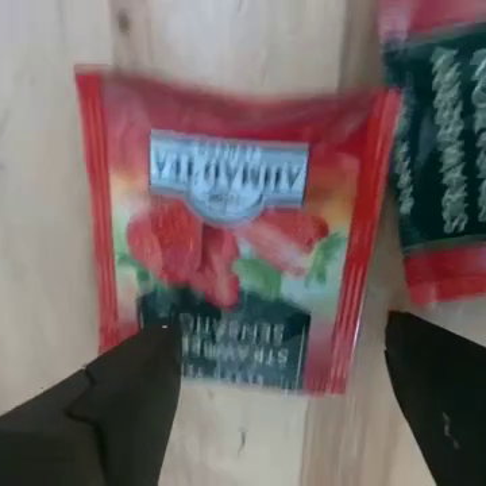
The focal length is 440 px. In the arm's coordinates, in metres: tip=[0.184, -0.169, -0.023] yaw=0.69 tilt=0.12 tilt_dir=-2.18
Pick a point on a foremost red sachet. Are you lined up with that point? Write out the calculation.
Foremost red sachet: at (239, 181)
Going straight down, the gripper lands at: (281, 323)
Offset right in the picture ≈ -0.009 m
Offset up in the picture ≈ 0.040 m
Picture right, in the arm's axes = (cos(yaw), sin(yaw)) = (cos(0.69), sin(0.69)) = (0.771, 0.637)
Picture up, in the arm's axes = (-sin(yaw), cos(yaw)) = (-0.637, 0.771)
Move = offset right · picture right + offset up · picture up = -0.009 · (0.771, 0.637) + 0.040 · (-0.637, 0.771) = (-0.032, 0.025) m
New position = tip + move = (0.184, -0.169) + (-0.032, 0.025) = (0.152, -0.144) m
Distance to move = √((-0.032)² + 0.025²) = 0.041 m
Lined up (within 0.02 m)? 0.041 ≥ 0.02, so no
